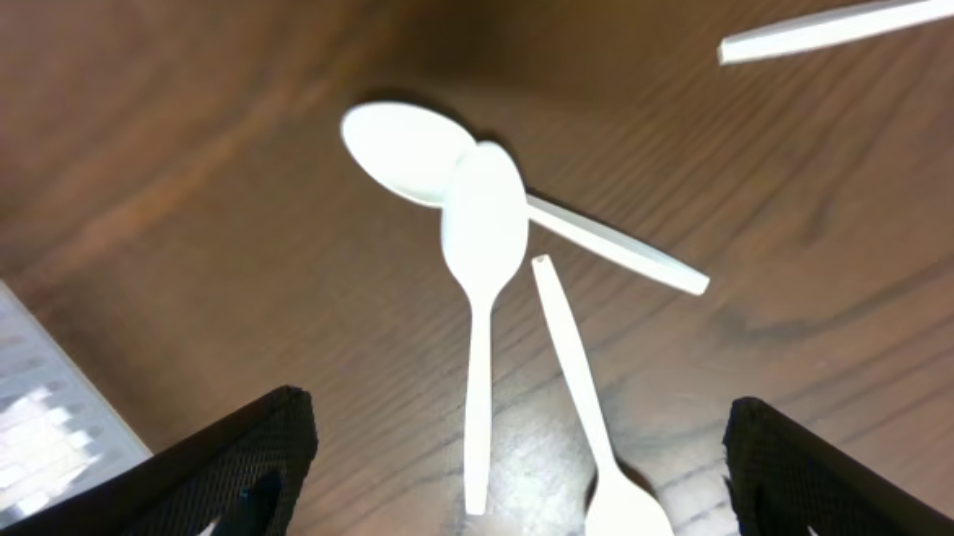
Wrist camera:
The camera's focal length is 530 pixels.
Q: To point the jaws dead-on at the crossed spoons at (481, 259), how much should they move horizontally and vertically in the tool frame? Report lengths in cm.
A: It's 1.6 cm left and 3.2 cm down in the gripper's frame.
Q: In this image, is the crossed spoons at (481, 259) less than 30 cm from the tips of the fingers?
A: Yes.
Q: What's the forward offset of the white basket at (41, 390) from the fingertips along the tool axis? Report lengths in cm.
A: Estimated 11.8 cm.
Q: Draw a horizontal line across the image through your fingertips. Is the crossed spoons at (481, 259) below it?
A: No.
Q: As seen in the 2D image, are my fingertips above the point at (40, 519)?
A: Yes.
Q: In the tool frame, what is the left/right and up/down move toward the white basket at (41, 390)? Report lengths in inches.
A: Aligning the claw with the white basket at (41, 390) in the gripper frame takes 8.7 in left and 3.6 in down.
